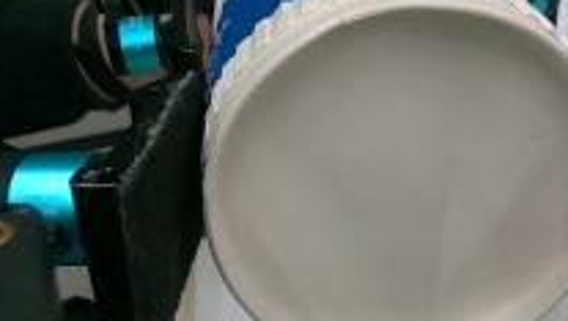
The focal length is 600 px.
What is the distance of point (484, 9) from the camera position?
74 mm

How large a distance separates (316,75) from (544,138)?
0.115 ft

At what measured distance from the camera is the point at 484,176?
86 millimetres

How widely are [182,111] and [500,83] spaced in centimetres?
4.9

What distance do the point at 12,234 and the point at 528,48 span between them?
2.75 inches

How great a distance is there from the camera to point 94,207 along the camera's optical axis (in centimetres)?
7.7

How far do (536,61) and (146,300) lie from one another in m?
0.06

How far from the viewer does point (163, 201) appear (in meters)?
0.09

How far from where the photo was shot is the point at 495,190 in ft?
0.28

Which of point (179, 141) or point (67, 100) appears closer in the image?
point (179, 141)

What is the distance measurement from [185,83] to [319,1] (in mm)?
31

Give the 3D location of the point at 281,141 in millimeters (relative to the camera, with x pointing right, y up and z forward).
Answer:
(0, 3, 84)

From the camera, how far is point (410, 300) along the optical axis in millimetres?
96

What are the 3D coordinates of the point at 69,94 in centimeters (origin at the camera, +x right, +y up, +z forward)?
(-11.8, 3.7, 34.3)

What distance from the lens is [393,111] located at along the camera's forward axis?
3.23 inches

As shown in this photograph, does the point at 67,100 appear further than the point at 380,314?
Yes

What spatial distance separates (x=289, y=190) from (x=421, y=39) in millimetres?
28

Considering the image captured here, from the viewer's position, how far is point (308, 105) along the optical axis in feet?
0.27

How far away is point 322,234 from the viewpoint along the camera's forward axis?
9.0 cm

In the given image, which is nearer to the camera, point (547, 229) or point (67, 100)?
point (547, 229)

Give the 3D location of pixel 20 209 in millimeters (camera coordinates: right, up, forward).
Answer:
(-36, -7, 85)
